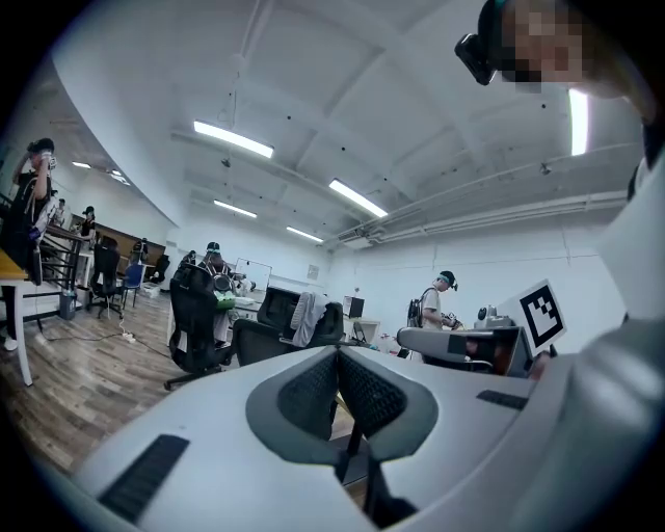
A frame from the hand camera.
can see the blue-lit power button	0.
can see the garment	1.
